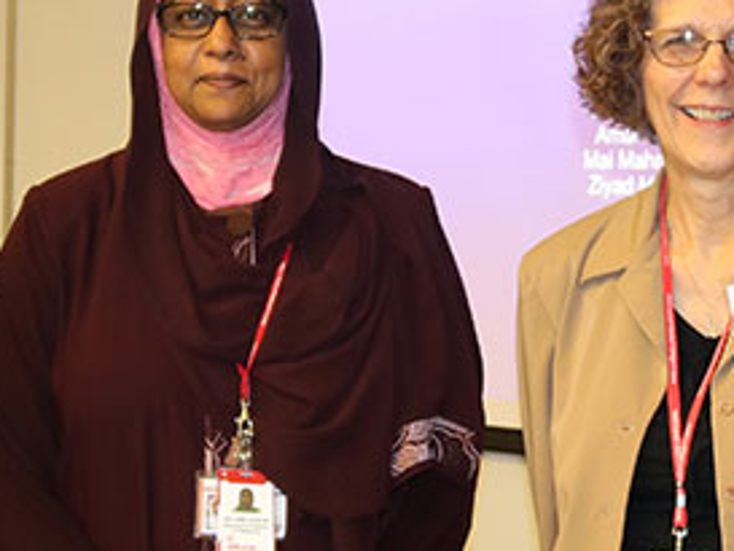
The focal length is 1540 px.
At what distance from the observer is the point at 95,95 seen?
4.76m

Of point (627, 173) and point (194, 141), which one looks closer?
point (194, 141)

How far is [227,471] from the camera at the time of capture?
217cm

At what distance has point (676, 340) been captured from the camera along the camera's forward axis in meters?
2.10

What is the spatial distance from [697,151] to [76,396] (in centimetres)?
94

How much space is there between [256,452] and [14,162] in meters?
3.01

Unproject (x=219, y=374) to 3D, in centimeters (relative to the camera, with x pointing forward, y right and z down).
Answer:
(220, -21, 14)

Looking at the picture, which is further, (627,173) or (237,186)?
(627,173)

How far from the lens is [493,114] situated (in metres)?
3.85

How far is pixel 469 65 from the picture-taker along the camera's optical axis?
3.90 m

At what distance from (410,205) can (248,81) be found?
32 cm

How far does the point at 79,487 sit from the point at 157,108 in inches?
22.6

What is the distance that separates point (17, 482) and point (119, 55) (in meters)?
2.70

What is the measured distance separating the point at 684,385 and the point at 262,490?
0.60 metres

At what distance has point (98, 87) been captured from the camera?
4752 mm

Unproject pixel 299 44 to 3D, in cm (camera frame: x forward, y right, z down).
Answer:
(229, -10, -34)

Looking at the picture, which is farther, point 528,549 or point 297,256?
point 528,549

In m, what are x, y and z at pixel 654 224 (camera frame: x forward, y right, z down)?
(2.22, 0.42, -0.07)

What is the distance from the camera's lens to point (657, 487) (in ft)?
6.81

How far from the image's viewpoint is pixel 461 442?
228 centimetres

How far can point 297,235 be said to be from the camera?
2.27m
